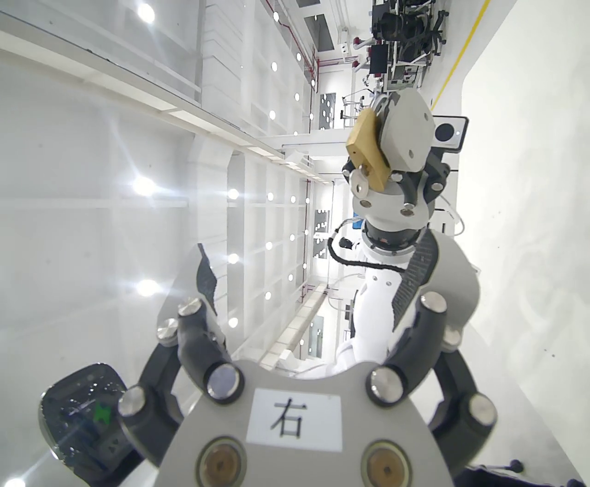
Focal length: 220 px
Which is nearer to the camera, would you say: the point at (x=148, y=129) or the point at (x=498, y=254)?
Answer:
The point at (x=498, y=254)
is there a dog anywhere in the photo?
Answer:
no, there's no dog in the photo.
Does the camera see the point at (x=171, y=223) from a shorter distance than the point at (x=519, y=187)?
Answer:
Nope
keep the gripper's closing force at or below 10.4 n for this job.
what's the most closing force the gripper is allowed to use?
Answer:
the closing force can be at most 10.4 n.
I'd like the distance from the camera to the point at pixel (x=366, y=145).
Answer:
0.16m
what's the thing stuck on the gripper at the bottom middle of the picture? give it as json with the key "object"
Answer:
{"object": "white label with a black character on it"}
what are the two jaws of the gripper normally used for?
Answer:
gripping and holding things
